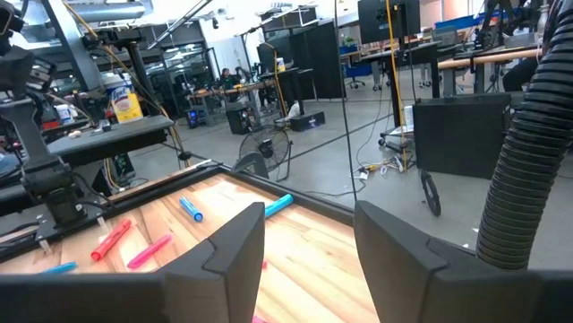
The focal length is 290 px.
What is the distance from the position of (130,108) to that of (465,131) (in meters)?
2.099

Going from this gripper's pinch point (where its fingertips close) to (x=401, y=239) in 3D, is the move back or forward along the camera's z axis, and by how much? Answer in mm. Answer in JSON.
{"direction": "back", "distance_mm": 35}

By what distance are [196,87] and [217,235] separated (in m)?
6.464

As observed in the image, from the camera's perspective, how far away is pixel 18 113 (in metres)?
0.562

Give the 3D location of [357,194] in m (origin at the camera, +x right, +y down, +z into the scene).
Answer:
(0.594, 0.245, 2.340)

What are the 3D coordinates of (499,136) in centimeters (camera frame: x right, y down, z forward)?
(141.2, -17.6, 188.5)

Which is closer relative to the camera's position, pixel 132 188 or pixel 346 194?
pixel 132 188

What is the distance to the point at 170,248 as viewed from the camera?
19.36 inches

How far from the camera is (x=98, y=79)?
985mm

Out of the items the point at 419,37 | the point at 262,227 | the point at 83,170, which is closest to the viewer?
the point at 262,227

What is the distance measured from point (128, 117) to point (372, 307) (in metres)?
1.350

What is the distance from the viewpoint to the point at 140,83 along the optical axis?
4.382 ft

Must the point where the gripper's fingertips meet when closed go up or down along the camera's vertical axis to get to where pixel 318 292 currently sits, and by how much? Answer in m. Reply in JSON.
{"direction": "down", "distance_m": 0.128}

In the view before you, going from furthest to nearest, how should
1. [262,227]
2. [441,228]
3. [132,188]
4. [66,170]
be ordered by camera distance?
[441,228]
[132,188]
[66,170]
[262,227]

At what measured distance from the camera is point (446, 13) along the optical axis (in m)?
3.676

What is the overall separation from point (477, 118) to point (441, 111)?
23.5 cm

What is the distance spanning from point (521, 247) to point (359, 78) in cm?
781.3

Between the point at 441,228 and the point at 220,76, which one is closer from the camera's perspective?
the point at 441,228

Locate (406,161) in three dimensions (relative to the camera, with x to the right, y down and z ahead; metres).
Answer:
(1.120, -0.025, 2.635)

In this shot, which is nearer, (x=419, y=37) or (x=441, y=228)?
(x=441, y=228)

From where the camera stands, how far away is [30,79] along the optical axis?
46.3 cm

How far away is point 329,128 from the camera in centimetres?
446.9

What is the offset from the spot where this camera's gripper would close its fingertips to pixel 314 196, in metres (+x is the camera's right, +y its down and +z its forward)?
(0.046, 0.041, 0.425)

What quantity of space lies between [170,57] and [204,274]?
656.2 cm

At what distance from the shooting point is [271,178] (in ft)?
10.019

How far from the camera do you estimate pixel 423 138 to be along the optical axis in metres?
2.270

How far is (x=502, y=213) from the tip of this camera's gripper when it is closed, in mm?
95
